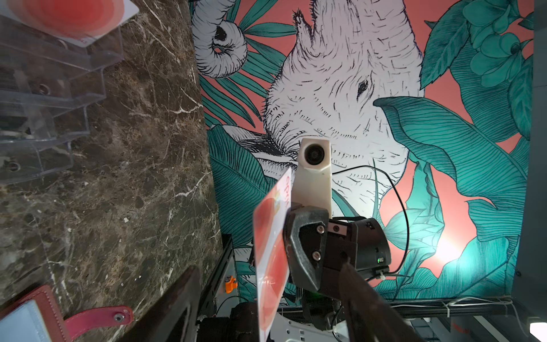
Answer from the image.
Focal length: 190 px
Query: How long would a straight line from pixel column 126, row 94 to pixel column 177, row 135 be, in cm? Digits only.
Result: 13.0
Query: Work out how far pixel column 56, row 244 is from the camera's viewpoint. Answer in cm. Digits only.
Result: 17.5
Query: Assess if pixel column 219, row 200 is at a larger distance from the camera than pixel column 126, row 94. Write 1 for yes and 0 for no.
Result: 1
Query: Pixel column 201, row 122 or pixel column 133, row 304: which one is nearer the camera?
Result: pixel column 133, row 304
Query: How far back from pixel column 180, row 280 is pixel column 177, row 135 along the optical axis, in cm? Digits only.
Result: 31.4
Query: Estimate how far pixel column 201, row 122 lies from pixel column 180, row 280 in the physical scene. Answer in cm. Digits only.
Result: 48.2
